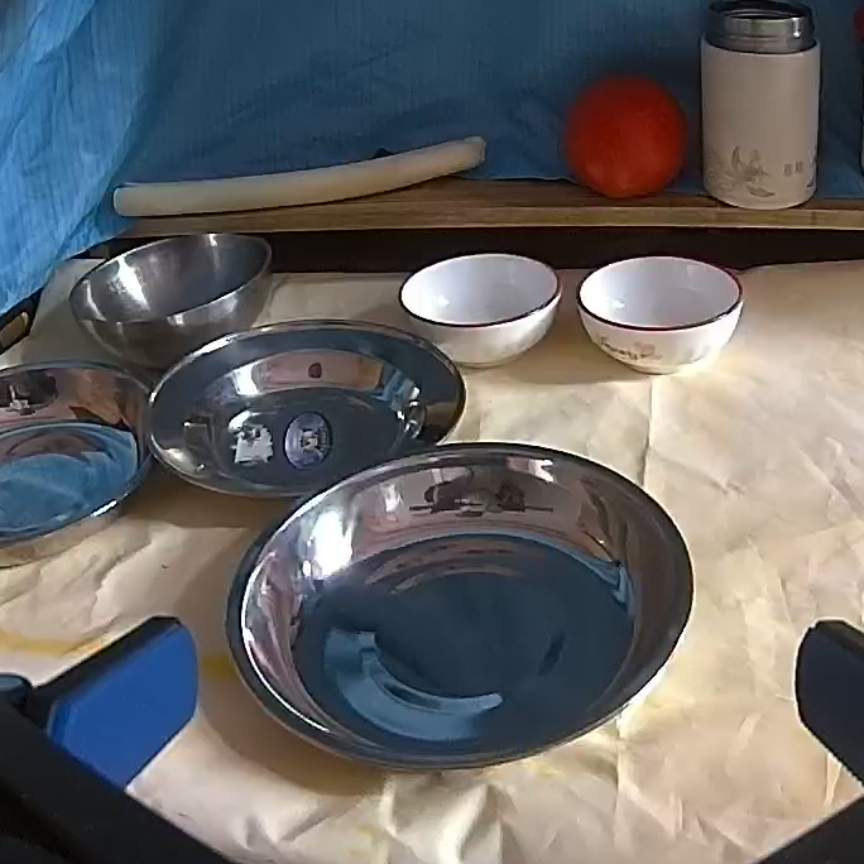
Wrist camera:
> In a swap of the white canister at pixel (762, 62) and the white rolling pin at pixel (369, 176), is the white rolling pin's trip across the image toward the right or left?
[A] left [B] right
B
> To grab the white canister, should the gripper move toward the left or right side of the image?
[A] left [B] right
B
